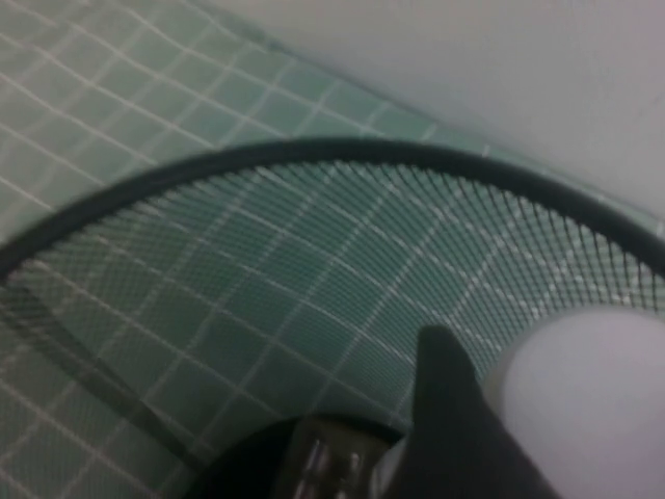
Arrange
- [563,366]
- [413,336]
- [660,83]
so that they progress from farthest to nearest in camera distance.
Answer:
[413,336]
[660,83]
[563,366]

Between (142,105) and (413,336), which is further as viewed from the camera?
(142,105)

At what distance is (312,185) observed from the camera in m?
0.548

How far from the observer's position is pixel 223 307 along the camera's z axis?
48.7 cm

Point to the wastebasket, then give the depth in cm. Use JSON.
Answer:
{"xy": [312, 250], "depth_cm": 51.3}

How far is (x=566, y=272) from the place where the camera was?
1.627 feet

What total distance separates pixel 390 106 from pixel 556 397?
0.502 m

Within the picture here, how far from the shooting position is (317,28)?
1.739 ft

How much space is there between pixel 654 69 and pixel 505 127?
125 millimetres

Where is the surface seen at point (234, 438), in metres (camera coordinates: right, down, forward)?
(-0.066, 0.120, 0.432)

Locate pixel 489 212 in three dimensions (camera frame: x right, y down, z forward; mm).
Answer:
(132, -42, 524)

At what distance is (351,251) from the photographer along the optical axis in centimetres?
51.1

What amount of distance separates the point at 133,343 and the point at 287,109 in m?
0.261

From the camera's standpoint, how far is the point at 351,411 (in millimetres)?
440

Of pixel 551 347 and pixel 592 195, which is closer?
pixel 551 347

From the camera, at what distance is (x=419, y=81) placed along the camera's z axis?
0.509 metres

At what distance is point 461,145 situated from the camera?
53.9 cm

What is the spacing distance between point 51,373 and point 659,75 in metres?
0.453
